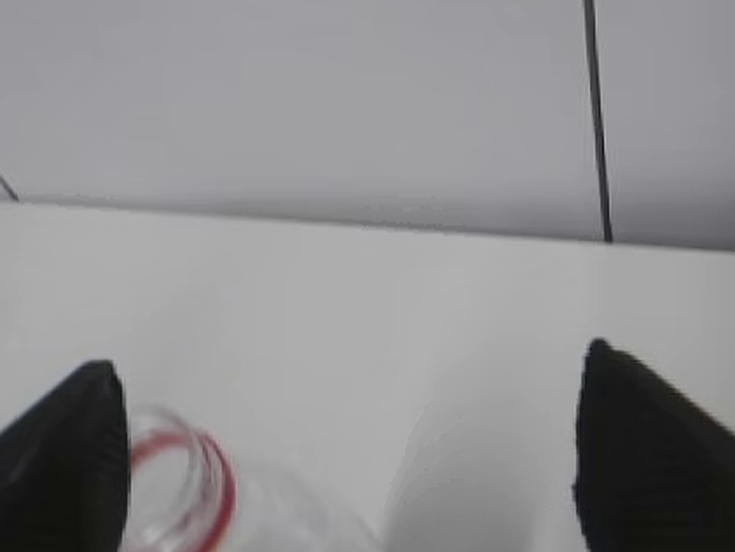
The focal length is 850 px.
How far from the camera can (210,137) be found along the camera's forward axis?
509mm

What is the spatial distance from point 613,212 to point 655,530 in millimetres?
391

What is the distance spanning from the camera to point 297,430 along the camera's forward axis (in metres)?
0.43

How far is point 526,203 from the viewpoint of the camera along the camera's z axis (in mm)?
483

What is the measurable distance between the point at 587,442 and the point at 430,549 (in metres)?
0.28

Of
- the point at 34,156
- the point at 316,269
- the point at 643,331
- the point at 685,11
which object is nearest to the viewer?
the point at 685,11

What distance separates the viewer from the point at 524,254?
1.518ft

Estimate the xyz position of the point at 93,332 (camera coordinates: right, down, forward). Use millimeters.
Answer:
(-161, 33, 505)

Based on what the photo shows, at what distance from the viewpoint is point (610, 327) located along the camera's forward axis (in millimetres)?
424

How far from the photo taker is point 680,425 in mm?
95

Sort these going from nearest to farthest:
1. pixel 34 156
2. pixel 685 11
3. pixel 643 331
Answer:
pixel 685 11
pixel 643 331
pixel 34 156

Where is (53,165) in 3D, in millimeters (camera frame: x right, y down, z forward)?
(-214, -76, 580)

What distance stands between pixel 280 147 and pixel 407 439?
18.9 cm

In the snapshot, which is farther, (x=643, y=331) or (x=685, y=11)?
(x=643, y=331)

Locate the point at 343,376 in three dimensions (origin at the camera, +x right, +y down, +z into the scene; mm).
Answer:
(-13, 52, 445)

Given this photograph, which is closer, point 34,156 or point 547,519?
point 547,519

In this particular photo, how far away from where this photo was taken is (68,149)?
0.56m

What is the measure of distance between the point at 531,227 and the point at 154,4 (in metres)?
0.24

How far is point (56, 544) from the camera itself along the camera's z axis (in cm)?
9.3

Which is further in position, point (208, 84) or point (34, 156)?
point (34, 156)

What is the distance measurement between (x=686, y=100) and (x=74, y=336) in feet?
1.18

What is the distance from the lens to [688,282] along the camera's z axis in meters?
0.43

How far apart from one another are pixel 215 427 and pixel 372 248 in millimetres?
131
